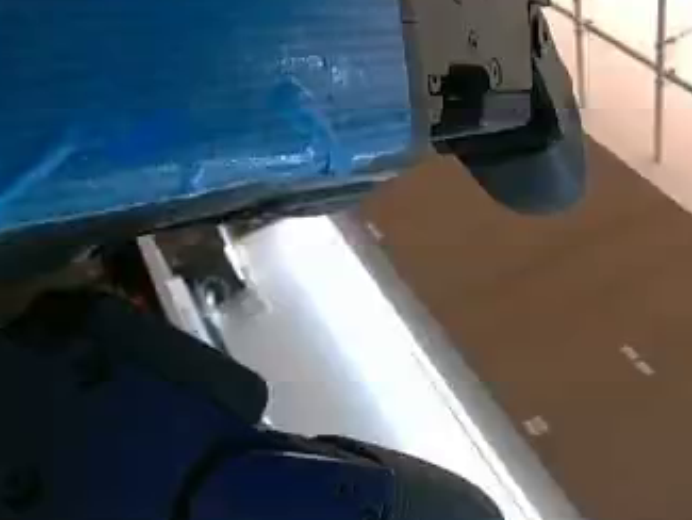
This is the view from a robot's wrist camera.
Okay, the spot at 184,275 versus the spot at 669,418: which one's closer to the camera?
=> the spot at 669,418
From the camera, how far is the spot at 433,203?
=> approximately 2.95 m
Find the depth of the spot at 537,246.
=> approximately 2.66 m
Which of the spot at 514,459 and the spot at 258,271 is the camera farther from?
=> the spot at 258,271
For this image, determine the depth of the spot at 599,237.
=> approximately 2.61 m
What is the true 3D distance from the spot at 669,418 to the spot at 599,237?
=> approximately 0.73 m
